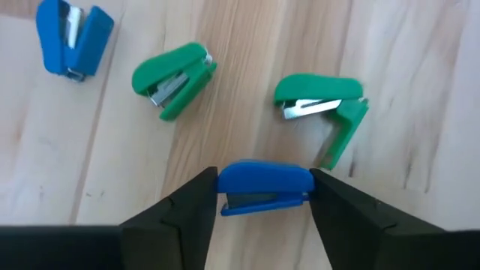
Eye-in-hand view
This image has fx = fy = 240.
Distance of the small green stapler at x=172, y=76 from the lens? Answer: I'd say 116 millimeters.
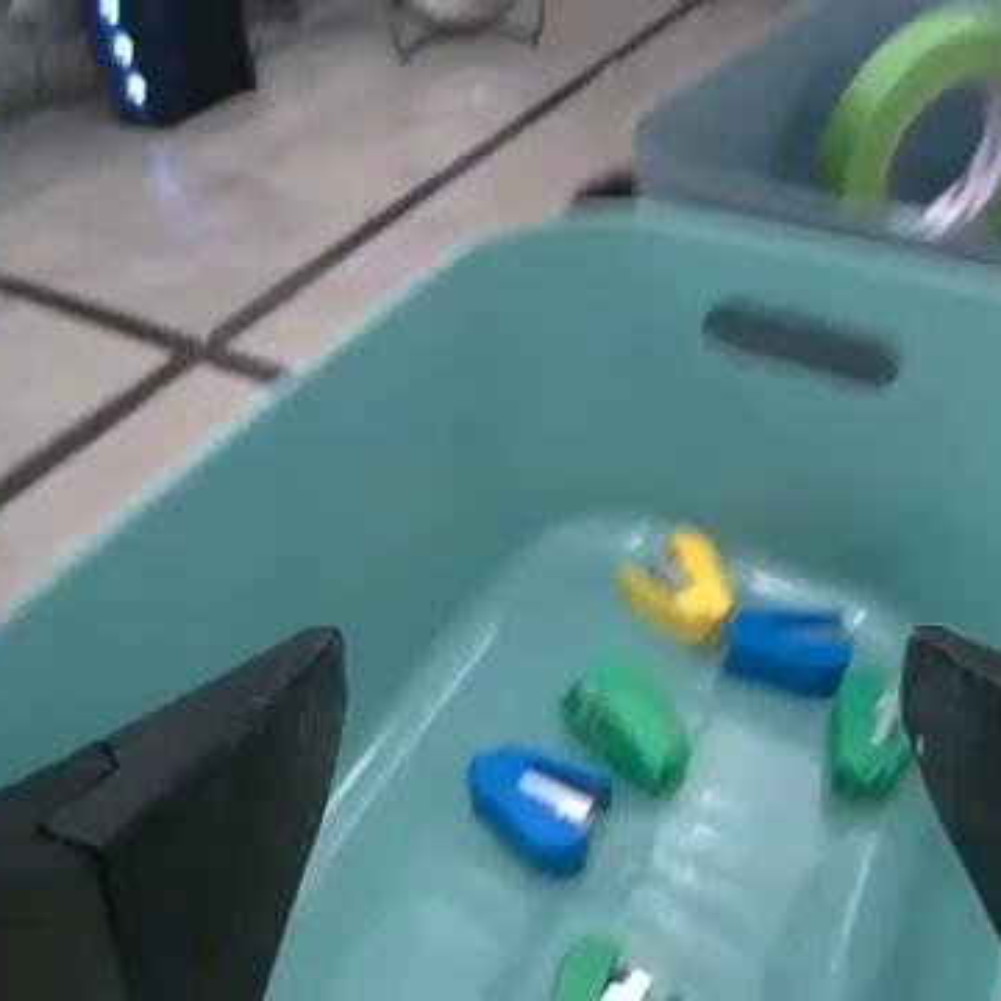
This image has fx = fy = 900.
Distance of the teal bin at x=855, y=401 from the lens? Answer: I'd say 270 millimeters.
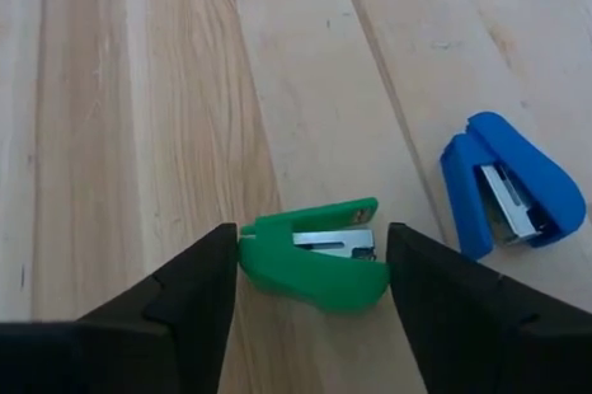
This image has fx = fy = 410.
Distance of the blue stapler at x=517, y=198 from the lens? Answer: I'd say 109 millimeters.
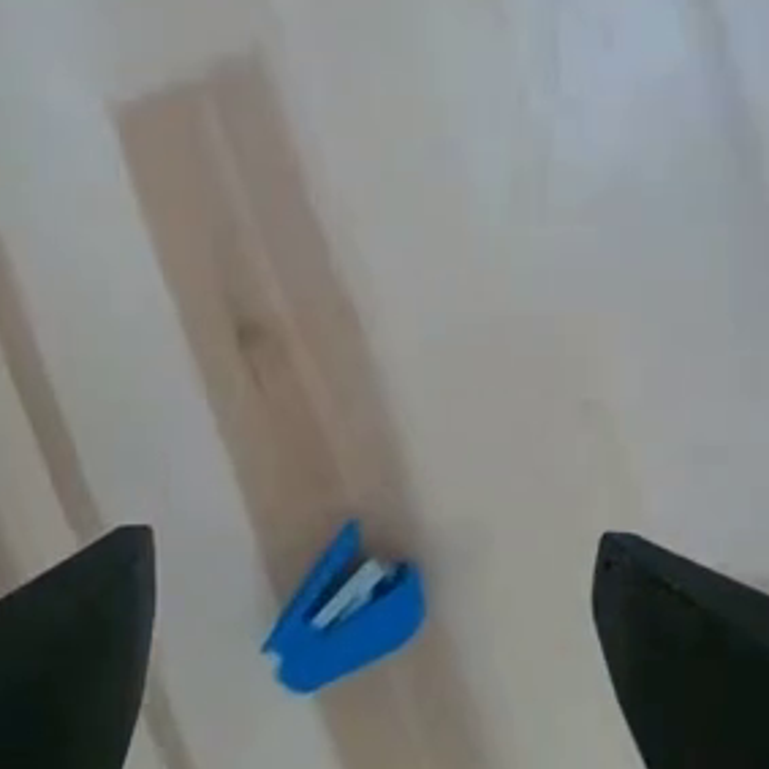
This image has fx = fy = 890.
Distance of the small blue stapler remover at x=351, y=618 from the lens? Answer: I'd say 204 millimeters.
